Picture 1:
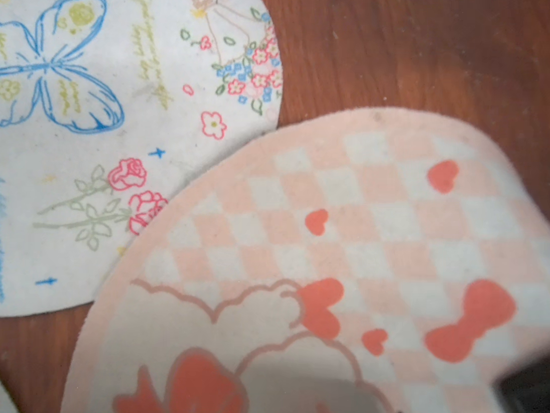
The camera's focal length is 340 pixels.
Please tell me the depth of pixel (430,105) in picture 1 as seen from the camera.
~15.1 centimeters.
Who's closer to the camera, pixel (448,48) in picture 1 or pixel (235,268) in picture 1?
Pixel (235,268) in picture 1.
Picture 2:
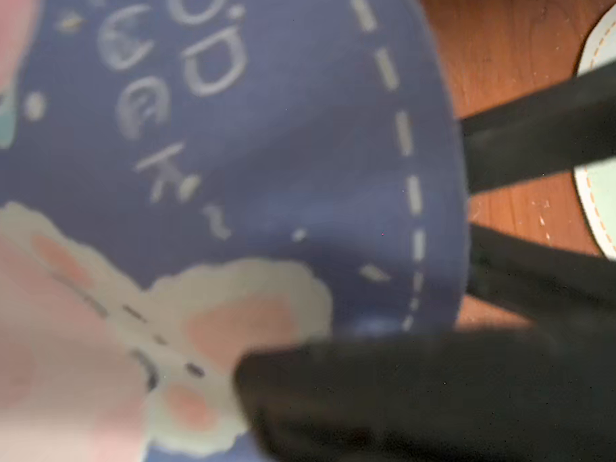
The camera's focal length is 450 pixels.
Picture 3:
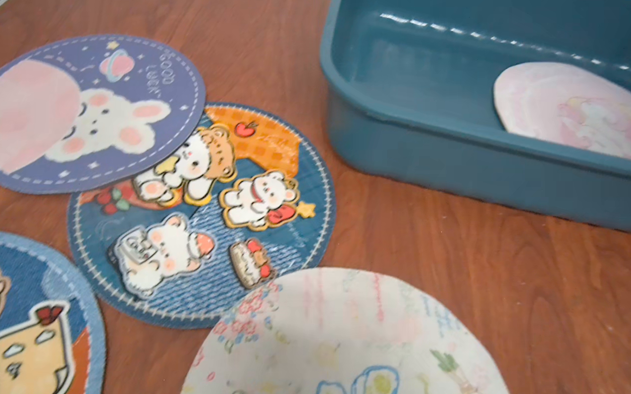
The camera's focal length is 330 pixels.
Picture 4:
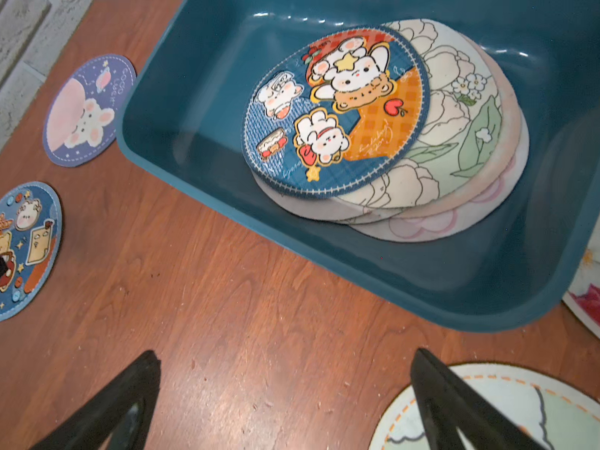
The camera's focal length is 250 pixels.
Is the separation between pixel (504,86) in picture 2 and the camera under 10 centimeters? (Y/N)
N.
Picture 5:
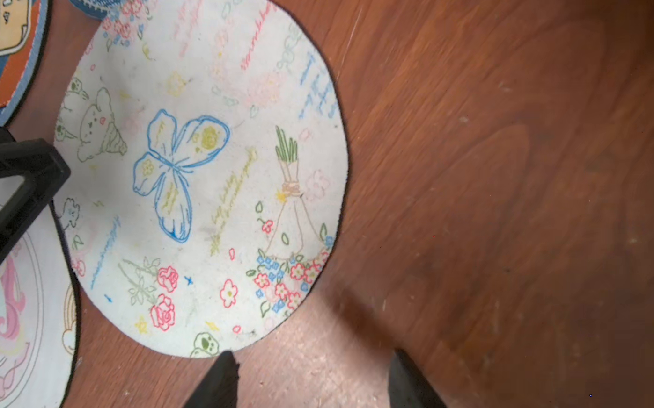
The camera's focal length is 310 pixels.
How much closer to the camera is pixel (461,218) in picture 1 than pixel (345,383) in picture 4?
8.1 centimeters.
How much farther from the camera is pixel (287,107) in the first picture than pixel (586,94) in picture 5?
3.6 centimeters.
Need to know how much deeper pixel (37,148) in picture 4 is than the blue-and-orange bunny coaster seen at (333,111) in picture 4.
~13.1 centimeters.
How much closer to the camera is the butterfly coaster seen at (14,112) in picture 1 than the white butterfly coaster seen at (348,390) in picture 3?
6.3 centimeters.
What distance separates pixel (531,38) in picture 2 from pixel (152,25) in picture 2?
~19.8 centimeters.
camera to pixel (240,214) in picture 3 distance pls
~22.8 centimeters.
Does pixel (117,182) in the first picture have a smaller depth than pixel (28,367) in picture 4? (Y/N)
Y.
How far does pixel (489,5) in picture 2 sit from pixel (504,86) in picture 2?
~3.8 centimeters.
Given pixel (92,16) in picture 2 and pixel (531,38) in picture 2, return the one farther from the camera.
Pixel (531,38) in picture 2.
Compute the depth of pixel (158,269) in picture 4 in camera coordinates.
~26.7 centimeters.
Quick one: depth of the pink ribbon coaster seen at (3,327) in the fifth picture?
~19.2 centimeters.
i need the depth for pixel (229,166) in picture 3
~25.1 centimeters.
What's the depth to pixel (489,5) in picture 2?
~20.1 centimeters.
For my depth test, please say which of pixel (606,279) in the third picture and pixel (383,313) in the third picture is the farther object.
Pixel (606,279) in the third picture.
